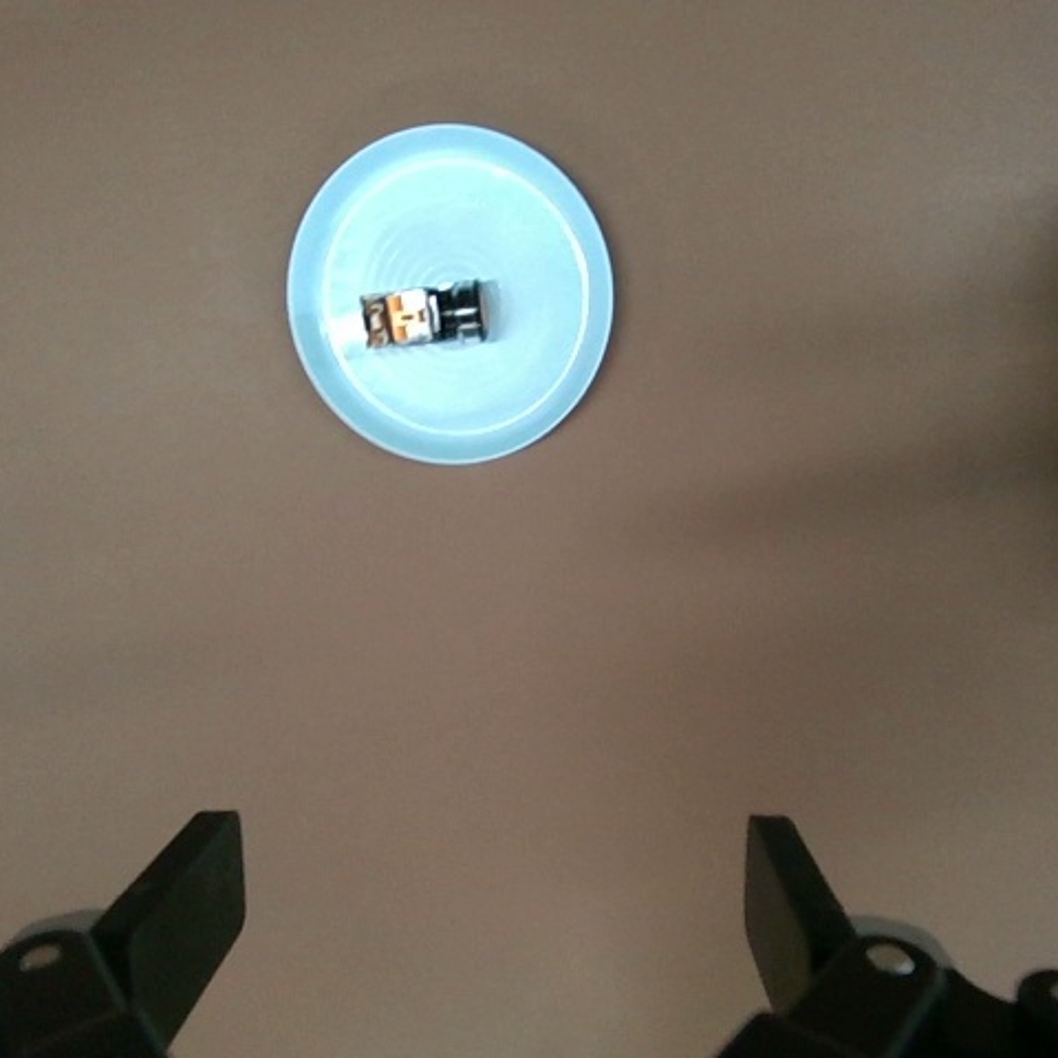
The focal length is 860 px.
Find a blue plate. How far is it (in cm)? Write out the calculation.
Position in the image: (441, 203)
Edge pixels: (449, 126), (449, 461)
Size in the image = 461 - 126 = 335 px
Real size: about 18.3 cm
Distance = focal length * real size / size in the image = 860 * 18.3 / 335 = 47.0 cm
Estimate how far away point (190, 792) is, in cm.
58.7
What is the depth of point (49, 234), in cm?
50.1
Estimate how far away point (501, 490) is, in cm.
52.3
